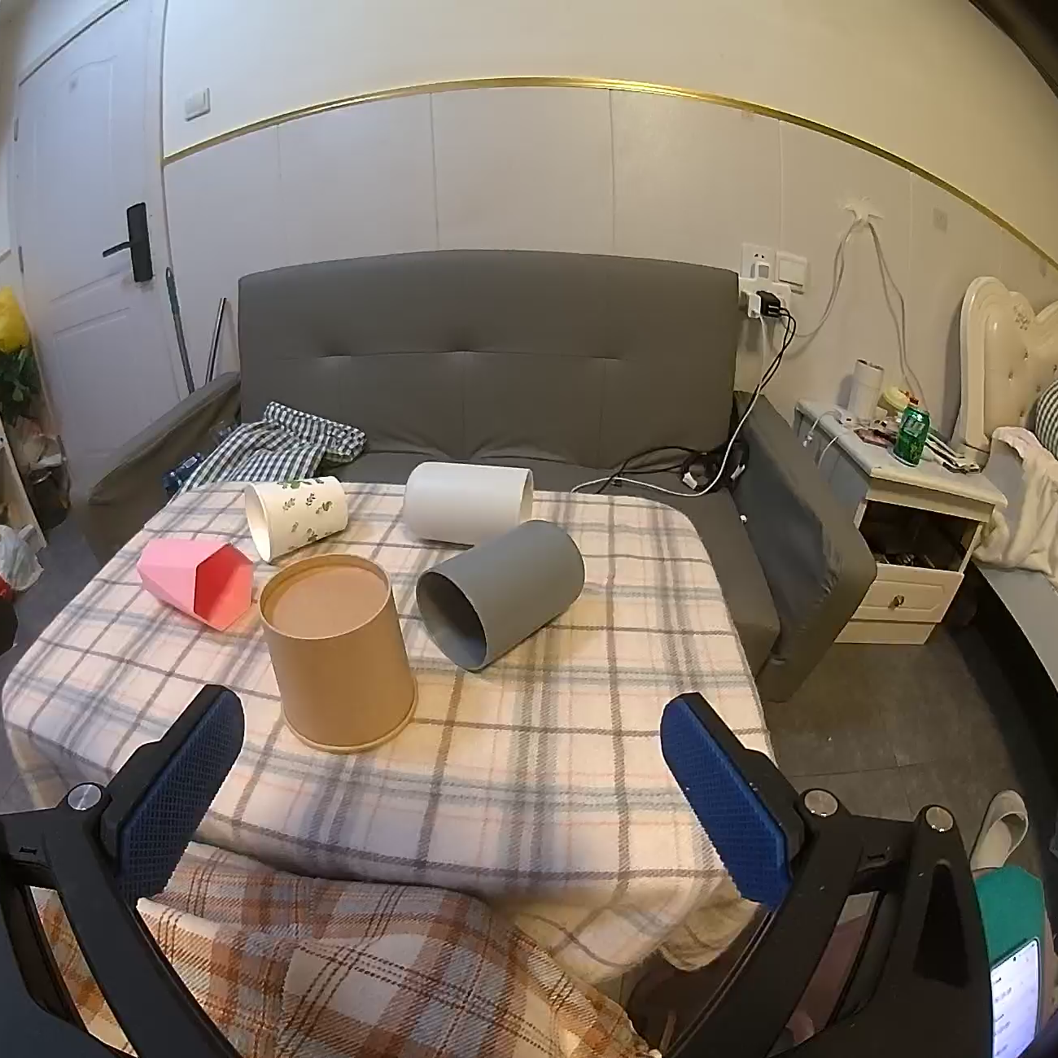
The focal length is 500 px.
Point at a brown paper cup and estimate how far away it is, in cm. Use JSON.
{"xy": [330, 622], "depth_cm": 25.1}
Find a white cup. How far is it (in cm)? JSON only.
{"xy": [290, 516], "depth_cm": 41.1}
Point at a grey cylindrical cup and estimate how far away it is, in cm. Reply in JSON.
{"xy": [488, 596], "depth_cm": 29.5}
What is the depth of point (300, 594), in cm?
26.8
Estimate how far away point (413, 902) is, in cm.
18.5
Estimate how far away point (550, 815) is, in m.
0.233
